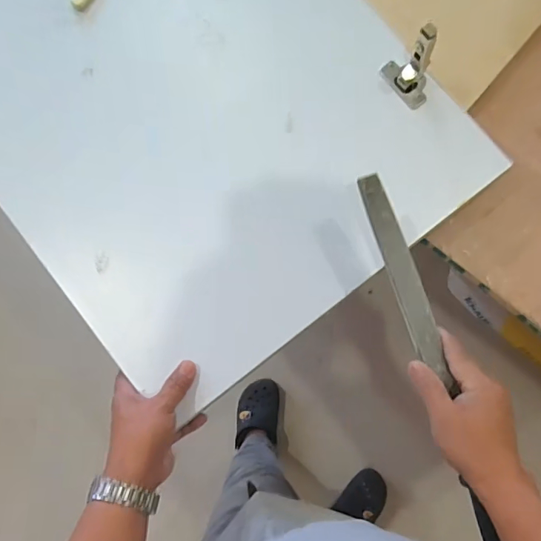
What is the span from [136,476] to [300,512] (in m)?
0.200

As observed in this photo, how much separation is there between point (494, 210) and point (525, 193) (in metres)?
0.039

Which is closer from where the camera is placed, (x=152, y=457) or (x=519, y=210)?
(x=152, y=457)

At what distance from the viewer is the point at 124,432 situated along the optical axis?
431 millimetres

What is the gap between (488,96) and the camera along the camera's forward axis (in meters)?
0.588

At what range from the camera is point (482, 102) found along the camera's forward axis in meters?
0.586

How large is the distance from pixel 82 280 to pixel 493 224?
466 millimetres

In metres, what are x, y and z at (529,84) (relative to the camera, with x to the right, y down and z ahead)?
(0.305, -0.209, 0.588)

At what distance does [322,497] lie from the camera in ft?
3.647

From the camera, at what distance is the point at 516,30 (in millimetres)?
602

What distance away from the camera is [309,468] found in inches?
47.95

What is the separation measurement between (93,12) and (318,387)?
95.2cm

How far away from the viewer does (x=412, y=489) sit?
112.2cm

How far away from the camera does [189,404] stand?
495mm

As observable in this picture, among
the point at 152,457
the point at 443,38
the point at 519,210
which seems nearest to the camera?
the point at 152,457

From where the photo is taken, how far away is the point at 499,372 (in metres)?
1.302

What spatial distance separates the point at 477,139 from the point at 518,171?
7.1cm

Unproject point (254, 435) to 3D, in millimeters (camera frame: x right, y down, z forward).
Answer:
(-38, 426, 1161)

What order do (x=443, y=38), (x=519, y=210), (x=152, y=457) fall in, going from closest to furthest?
(x=152, y=457) < (x=519, y=210) < (x=443, y=38)

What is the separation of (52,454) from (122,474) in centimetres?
150.5

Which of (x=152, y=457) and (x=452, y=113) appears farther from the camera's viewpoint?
(x=452, y=113)

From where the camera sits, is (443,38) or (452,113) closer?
(452,113)

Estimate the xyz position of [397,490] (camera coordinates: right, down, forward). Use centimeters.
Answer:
(32.8, 56.9, 113.4)
